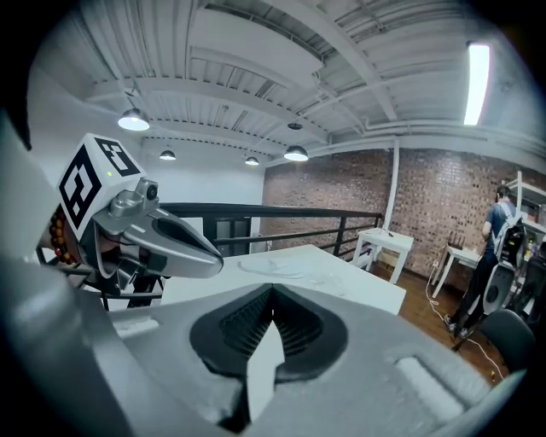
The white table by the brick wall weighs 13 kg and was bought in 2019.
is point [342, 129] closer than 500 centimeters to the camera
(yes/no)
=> Yes
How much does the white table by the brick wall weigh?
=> It weighs 13 kg.
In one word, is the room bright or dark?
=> Bright
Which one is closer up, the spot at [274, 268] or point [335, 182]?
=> The nearer one is the spot at [274, 268].
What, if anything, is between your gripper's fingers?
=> A thin, pale, flat piece is between the dark ribbed fingers.
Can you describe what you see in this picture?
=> A wide-angle view from your gripper shows a room with a white table, another gripper with a black-and-white marker cube, a brick wall, hanging lamps and a person standing on the right.
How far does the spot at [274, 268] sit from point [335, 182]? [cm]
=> They're about 333 centimeters apart.
